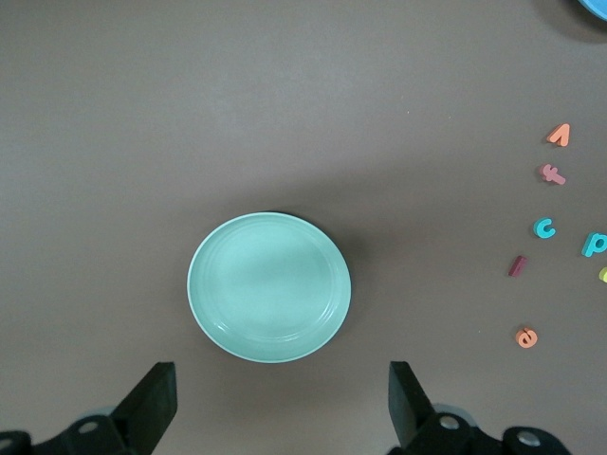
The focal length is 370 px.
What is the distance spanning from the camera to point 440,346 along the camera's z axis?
1.630 feet

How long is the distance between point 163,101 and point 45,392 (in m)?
0.43

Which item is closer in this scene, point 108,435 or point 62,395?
point 108,435

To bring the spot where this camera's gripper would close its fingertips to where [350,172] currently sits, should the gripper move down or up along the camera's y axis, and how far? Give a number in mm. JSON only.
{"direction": "up", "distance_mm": 132}

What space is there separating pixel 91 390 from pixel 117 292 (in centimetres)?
15.6

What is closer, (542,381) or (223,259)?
(223,259)

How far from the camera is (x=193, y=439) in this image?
1.731 feet

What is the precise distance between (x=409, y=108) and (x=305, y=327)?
29.5 cm

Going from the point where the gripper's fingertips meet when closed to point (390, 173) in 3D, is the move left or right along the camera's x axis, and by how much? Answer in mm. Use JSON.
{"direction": "right", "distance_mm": 110}

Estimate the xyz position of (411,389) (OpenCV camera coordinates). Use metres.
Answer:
(0.036, 0.054, 0.125)

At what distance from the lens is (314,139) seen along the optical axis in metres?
0.42

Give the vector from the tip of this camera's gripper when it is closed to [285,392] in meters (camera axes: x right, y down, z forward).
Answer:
(-0.020, 0.163, 0.346)

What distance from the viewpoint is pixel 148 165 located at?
1.402 ft

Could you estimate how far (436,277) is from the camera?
1.545ft

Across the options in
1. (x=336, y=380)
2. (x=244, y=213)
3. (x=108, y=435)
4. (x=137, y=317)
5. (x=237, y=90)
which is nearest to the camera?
(x=108, y=435)

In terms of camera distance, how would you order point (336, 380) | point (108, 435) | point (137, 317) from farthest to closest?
point (336, 380) → point (137, 317) → point (108, 435)

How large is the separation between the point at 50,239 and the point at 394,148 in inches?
16.93

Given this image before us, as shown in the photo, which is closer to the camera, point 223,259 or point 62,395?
point 223,259

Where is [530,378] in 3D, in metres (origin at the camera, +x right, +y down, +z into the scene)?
(0.316, 0.207, 0.513)

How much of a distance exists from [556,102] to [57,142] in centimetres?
57.5

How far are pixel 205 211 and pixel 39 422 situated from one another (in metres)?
0.40

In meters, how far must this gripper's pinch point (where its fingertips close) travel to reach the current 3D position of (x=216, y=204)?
0.31

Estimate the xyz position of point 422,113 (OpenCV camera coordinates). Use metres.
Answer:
(0.133, -0.136, 0.419)

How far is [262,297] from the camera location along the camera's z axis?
46.8cm

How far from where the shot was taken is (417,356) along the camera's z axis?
50.0cm

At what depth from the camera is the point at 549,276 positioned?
473 mm

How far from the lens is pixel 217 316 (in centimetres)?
46.7
